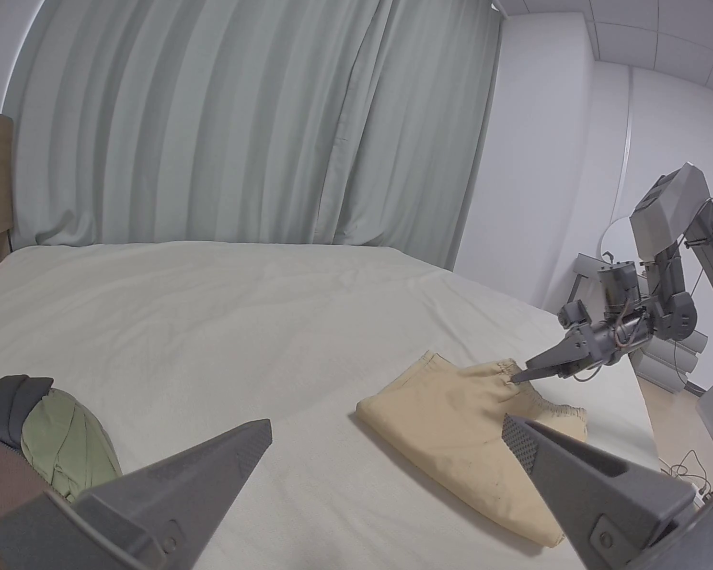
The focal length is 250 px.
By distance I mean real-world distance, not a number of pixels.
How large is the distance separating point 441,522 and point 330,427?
0.15m

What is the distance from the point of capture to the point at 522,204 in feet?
5.63

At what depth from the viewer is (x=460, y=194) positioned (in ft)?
6.11

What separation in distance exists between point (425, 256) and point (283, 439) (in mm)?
1847

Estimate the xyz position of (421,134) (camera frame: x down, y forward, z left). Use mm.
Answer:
(-978, 1435, -402)

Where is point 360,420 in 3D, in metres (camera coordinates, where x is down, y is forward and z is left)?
(0.160, 0.269, -0.002)

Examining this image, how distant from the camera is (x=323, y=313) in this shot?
52.8 cm

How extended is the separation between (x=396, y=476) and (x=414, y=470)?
0.069 ft

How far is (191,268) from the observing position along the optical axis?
639 millimetres

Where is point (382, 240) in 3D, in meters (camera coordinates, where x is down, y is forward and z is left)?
(-0.291, 1.616, -0.168)

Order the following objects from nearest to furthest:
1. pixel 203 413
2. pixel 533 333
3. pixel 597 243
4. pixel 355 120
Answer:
pixel 203 413
pixel 533 333
pixel 355 120
pixel 597 243

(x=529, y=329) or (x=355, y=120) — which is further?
(x=355, y=120)

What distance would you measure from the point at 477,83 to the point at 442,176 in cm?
90.8

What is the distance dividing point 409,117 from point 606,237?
1981 millimetres

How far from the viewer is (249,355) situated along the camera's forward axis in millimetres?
347

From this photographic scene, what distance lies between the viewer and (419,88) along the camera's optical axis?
128.1 centimetres

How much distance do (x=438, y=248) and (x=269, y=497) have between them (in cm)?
202.1

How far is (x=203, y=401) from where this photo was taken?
0.25m

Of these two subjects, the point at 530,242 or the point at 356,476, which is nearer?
the point at 356,476

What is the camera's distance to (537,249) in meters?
1.69

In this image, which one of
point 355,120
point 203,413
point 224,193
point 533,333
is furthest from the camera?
point 355,120

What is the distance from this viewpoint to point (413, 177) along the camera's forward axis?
154.2 centimetres
